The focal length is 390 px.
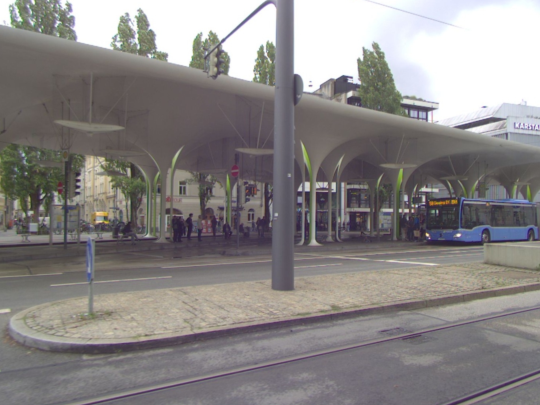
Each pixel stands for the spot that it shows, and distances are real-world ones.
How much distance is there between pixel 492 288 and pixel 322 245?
1313 cm

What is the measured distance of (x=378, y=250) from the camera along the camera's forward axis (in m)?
18.4

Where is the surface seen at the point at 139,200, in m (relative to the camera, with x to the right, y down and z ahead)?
(-16.04, -0.23, 46.95)

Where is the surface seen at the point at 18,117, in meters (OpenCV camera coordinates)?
(-13.86, -4.49, 20.87)

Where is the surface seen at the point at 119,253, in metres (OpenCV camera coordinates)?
(-6.40, 2.09, 16.22)

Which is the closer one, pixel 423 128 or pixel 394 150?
pixel 423 128

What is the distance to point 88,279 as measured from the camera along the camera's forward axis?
8723 mm

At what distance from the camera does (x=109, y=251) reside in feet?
57.1

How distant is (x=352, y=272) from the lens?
884 centimetres

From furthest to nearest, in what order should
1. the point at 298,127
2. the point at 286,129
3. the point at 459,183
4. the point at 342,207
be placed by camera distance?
the point at 342,207
the point at 459,183
the point at 298,127
the point at 286,129

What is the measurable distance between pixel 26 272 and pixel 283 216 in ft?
25.1

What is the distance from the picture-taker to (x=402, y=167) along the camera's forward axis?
3008cm

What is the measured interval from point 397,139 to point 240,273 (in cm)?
2030

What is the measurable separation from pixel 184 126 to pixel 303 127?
690cm

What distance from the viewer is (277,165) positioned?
7050 mm

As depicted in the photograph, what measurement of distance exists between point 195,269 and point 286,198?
15.1ft

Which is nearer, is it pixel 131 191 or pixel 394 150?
pixel 394 150

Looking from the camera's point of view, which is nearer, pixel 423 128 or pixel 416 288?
pixel 416 288

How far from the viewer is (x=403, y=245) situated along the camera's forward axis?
21.3m

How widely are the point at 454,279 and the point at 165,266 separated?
307 inches

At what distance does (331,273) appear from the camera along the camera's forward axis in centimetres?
873

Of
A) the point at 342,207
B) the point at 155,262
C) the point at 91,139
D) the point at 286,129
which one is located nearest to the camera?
the point at 286,129

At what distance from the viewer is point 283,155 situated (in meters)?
7.04
